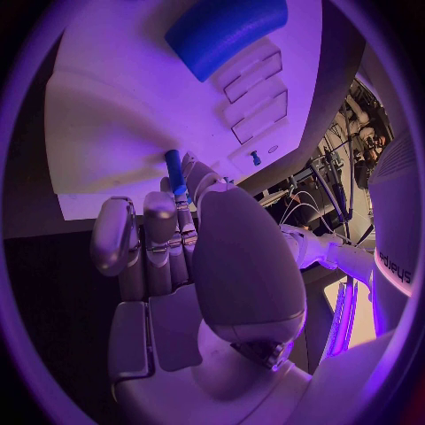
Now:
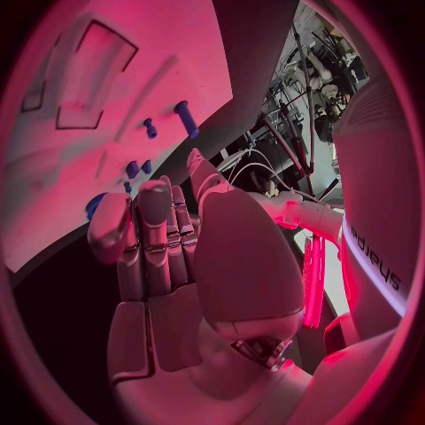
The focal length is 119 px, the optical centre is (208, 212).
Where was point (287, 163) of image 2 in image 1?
[328, 207]
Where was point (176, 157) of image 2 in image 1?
[242, 185]
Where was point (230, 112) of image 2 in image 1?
[290, 157]
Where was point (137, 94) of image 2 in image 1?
[257, 133]
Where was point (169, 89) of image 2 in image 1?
[272, 136]
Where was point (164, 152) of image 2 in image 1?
[241, 179]
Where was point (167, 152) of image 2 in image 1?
[242, 180]
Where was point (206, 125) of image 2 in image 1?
[270, 166]
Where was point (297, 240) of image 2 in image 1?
[327, 291]
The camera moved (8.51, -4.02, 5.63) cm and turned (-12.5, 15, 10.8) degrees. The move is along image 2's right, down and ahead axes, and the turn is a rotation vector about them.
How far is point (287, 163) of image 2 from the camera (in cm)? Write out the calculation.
Same point in image 1: (328, 207)
Lens distortion: too large to triangulate
Estimated depth ~ 122.2 cm
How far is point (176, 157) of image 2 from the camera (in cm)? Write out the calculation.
Same point in image 1: (242, 185)
Lens distortion: too large to triangulate
Estimated depth ~ 33.6 cm
